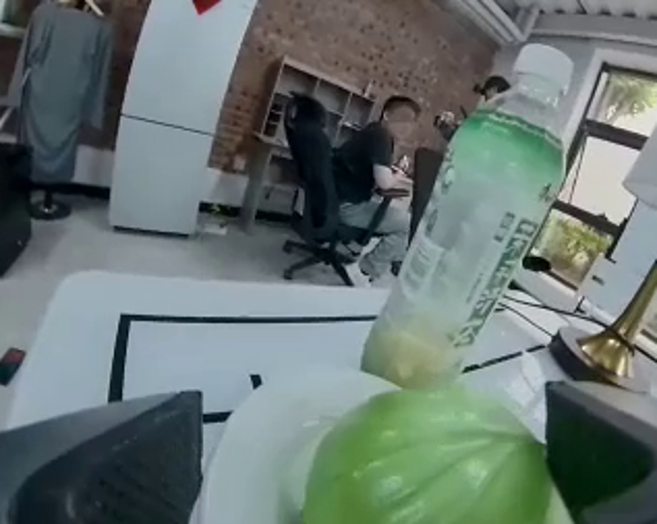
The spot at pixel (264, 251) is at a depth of 2.19 m.
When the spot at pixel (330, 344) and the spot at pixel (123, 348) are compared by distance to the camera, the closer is the spot at pixel (123, 348).
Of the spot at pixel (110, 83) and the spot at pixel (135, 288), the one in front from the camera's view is the spot at pixel (135, 288).
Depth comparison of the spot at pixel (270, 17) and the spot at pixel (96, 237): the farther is the spot at pixel (270, 17).
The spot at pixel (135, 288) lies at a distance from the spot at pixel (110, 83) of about 2.37 m.
